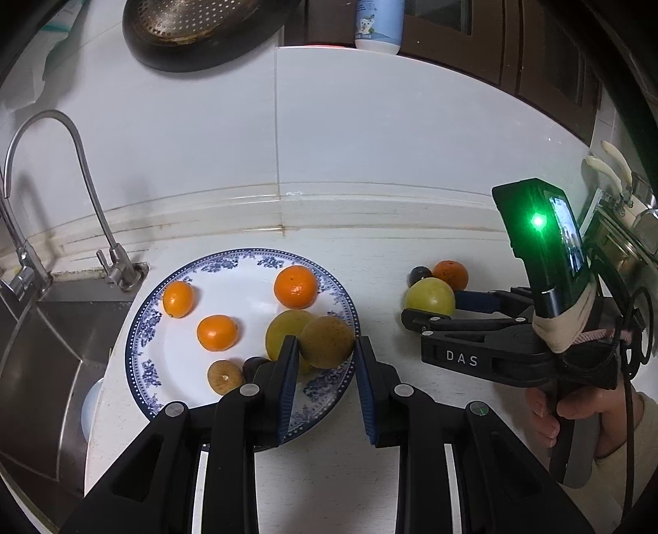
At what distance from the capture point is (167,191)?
0.965 feet

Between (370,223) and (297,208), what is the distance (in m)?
0.108

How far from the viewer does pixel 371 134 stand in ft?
0.920

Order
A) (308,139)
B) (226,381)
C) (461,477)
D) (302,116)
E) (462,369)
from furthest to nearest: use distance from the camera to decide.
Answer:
(308,139) > (302,116) > (226,381) > (462,369) > (461,477)

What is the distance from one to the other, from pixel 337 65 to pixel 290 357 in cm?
30.3

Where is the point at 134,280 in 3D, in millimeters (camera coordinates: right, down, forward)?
(-259, 2, 271)

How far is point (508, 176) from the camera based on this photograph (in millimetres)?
326

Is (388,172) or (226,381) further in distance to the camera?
(388,172)

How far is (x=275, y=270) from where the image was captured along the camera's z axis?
10.61 inches

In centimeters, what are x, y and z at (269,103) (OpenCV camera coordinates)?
(-6.7, -20.7, 24.1)

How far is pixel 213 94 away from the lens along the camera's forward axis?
21.9cm

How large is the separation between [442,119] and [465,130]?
0.042m

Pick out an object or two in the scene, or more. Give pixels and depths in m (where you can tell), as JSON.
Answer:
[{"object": "blue-patterned plate", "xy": [165, 283]}, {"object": "tap", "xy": [90, 183]}, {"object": "dark strainer pan", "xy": [197, 32]}, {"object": "sink", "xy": [37, 348]}, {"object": "metal pot", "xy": [629, 242]}, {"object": "brown round fruit", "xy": [326, 341], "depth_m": 0.118}]

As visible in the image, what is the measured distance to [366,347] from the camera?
0.112 metres

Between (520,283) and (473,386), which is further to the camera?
(520,283)

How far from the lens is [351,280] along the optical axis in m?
0.275

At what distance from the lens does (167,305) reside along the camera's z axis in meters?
0.207

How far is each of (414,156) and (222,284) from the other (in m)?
0.296
